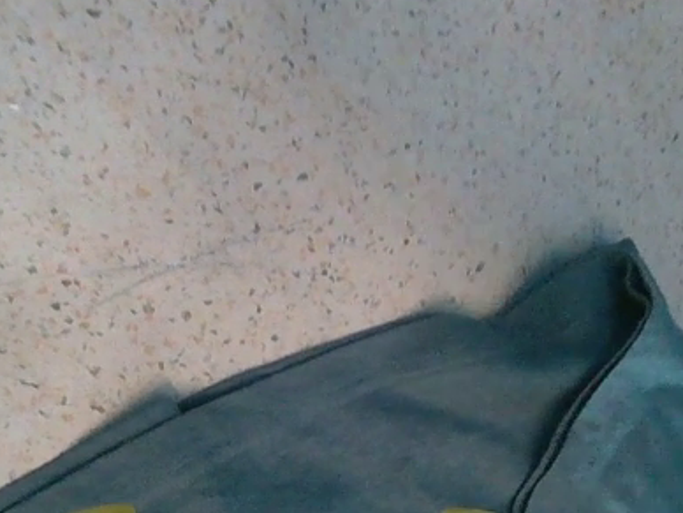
- Need the farther of the spot at <330, 436> and the spot at <9, 208> from the camera.
- The spot at <330, 436>
- Need the farther of the spot at <673, 214> and the spot at <606, 416> from the camera.
- The spot at <673, 214>
- What's the camera depth reading for the spot at <328, 230>? I need it in m.
- 0.267 metres
- Estimate the distance between the camera and the spot at <565, 334>. I need it in m.
- 0.295 metres
- From where this photo was taken, how far away is the spot at <305, 288>? I need it in m.
- 0.263 metres
- Find the distance between the spot at <305, 288> and the spot at <330, 436>. I need it in m.
- 0.059 metres
